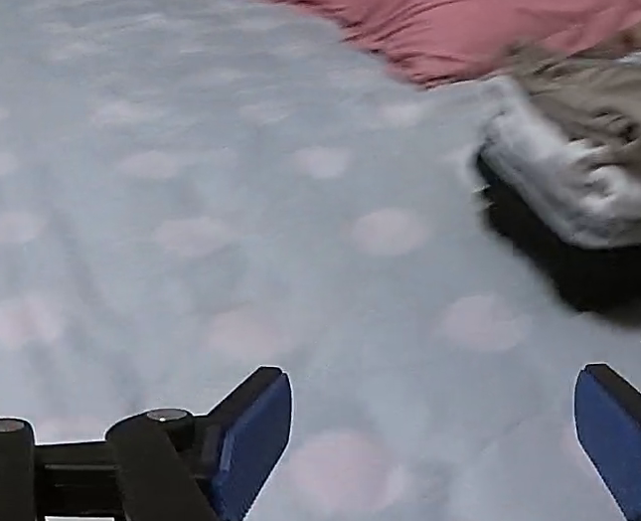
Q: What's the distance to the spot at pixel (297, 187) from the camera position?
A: 73 cm
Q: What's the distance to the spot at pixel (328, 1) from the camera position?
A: 125 cm
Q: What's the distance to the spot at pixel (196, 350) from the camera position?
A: 53 cm
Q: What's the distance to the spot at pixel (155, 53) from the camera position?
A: 106 cm
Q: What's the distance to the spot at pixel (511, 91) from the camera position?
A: 58 cm
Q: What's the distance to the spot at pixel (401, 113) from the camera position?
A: 89 cm
